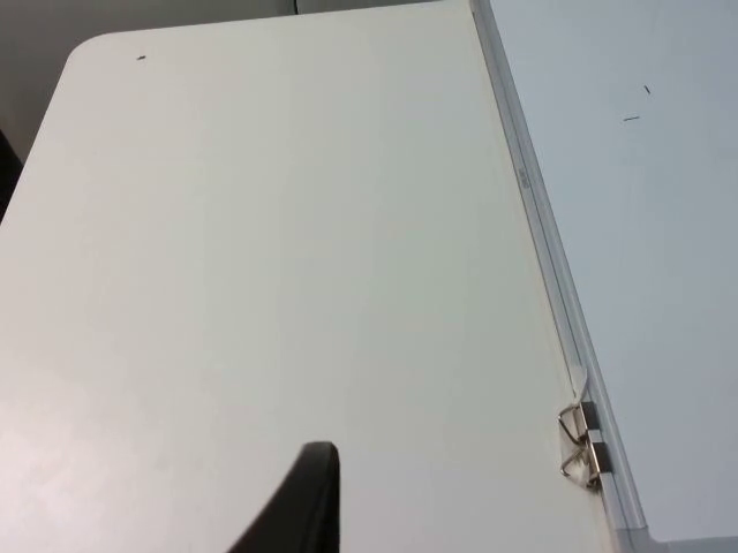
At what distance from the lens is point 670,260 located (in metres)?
0.490

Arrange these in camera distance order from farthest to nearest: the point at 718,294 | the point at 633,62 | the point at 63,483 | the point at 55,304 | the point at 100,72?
the point at 100,72 → the point at 633,62 → the point at 55,304 → the point at 718,294 → the point at 63,483

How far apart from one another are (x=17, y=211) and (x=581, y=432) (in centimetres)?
47.8

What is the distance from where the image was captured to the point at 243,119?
0.648m

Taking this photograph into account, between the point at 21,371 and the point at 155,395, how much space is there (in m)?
0.102

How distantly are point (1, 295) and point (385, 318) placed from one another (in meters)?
0.292

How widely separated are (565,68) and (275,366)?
38.3 cm

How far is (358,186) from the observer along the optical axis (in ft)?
1.895

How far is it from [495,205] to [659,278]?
13.2cm

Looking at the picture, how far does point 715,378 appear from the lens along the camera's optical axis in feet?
1.416

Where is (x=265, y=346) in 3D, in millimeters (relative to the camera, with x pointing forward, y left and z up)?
(484, 73, -39)

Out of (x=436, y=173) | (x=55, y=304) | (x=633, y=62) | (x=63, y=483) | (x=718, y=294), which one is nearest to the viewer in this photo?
(x=63, y=483)

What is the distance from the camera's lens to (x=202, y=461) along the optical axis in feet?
1.425

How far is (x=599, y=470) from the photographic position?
0.402m

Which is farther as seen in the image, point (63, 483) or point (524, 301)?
point (524, 301)

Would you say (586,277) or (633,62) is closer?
(586,277)

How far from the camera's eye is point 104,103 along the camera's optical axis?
68.3cm

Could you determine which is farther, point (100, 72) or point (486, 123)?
point (100, 72)

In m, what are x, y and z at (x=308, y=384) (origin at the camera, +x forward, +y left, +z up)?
(0.462, 0.042, -0.062)

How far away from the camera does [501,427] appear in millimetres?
430

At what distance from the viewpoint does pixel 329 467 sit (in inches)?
4.06

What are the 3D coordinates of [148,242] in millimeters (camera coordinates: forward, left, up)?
(558, 176, 37)

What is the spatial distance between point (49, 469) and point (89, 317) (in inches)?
4.63
